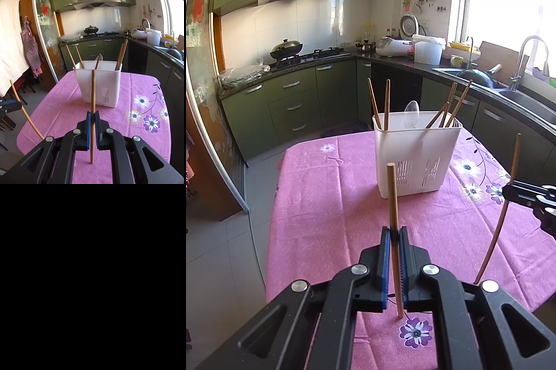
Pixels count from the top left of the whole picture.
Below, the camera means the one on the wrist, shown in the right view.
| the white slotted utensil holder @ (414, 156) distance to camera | 31.0 centimetres |
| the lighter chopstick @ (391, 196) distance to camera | 13.1 centimetres |
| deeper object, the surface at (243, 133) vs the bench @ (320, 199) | the surface at (243, 133) |
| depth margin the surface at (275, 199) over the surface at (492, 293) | 34.0 centimetres |
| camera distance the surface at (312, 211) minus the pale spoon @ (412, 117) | 5.3 centimetres |
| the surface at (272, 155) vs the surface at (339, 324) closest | the surface at (339, 324) |
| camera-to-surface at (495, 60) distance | 89.4 centimetres |
